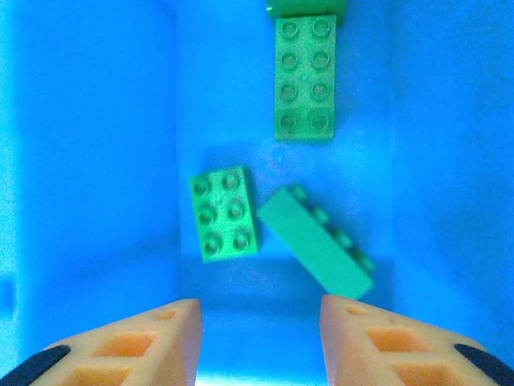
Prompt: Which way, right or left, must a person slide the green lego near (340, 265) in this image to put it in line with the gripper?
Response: Left.

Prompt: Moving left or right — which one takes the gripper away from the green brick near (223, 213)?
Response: Right.

